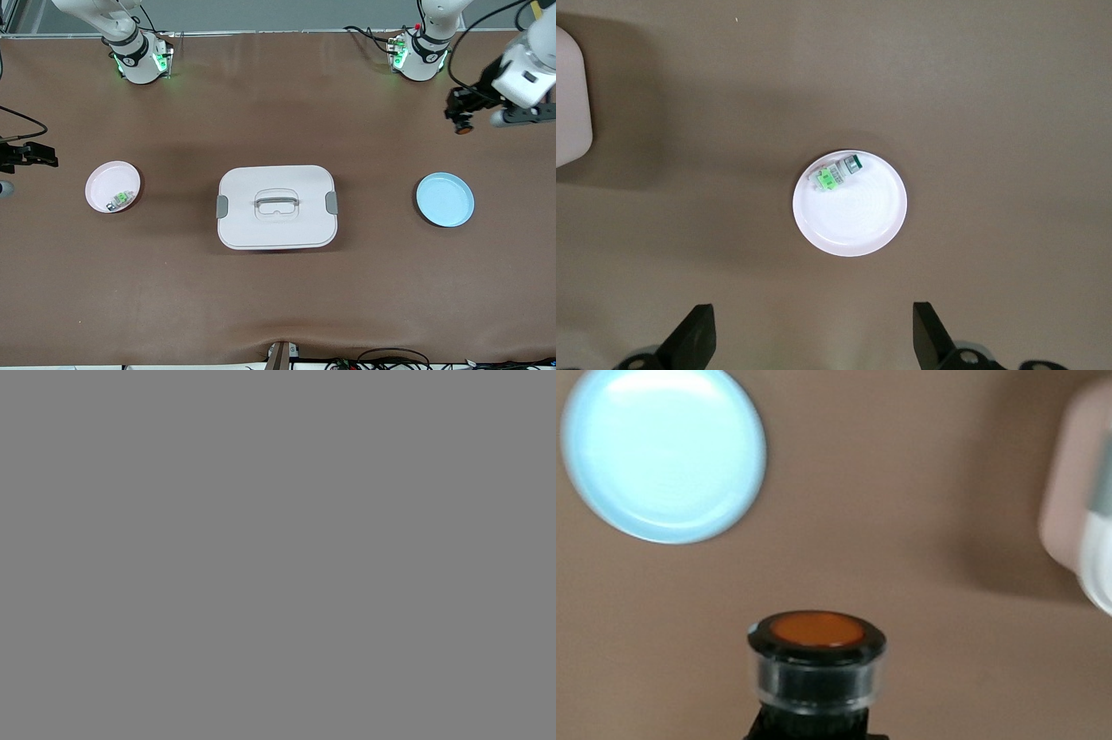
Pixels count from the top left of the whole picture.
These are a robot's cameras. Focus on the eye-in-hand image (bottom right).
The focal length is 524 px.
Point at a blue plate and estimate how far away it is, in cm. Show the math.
Location: (664, 444)
Edges: (562, 411), (762, 478)
Size in pixels = √((762 - 562)² + (478 - 411)²) = 211 px
Real size ≈ 20.1 cm
Distance from the camera = focal length × real size / size in pixels = 524 × 20.1 / 211 = 49.9 cm
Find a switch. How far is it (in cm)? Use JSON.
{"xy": [815, 661], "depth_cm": 11.7}
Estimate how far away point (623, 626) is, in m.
0.568
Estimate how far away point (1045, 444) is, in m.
0.559
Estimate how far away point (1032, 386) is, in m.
0.541
